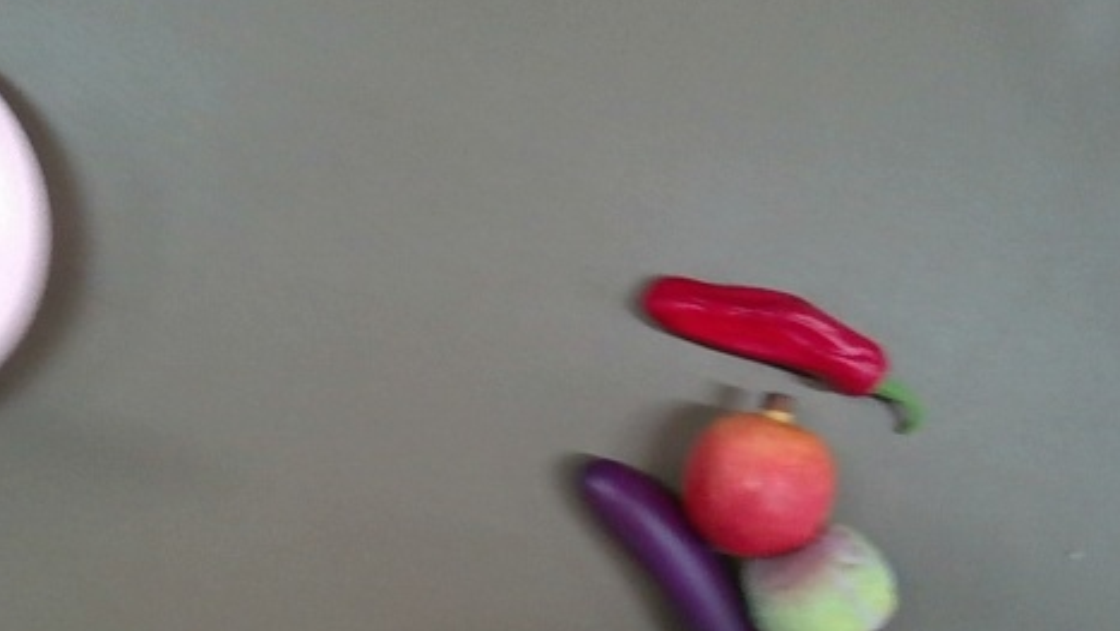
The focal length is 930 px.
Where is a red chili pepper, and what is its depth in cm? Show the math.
Pixel: (778, 327)
Opposite edges: (779, 365), (805, 304)
Size in pixels = √((805 - 779)² + (365 - 304)²) = 66 px
Physical size ≈ 3.5 cm
Depth = focal length × physical size / size in pixels = 930 × 3.5 / 66 = 49.3 cm
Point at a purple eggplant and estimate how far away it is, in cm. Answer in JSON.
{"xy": [634, 505], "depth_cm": 49.2}
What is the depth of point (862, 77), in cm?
49.9
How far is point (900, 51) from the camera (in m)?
0.498
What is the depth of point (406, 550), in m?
0.522
